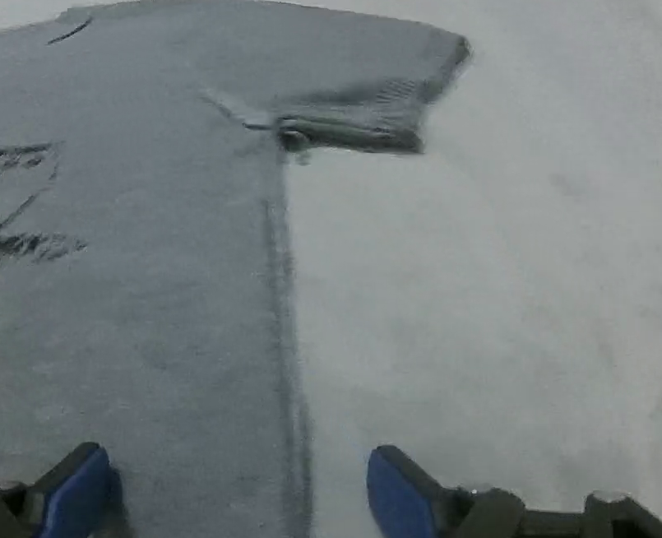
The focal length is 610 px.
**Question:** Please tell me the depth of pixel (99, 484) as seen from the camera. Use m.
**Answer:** around 0.112 m

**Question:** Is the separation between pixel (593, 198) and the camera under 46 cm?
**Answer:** yes

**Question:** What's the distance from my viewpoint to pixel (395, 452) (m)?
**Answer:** around 0.128 m

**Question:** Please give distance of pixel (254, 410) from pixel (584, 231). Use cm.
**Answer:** around 14.1 cm

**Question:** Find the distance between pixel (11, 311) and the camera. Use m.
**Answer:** around 0.182 m

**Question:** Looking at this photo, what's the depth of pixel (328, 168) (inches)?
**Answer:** around 9.6 in

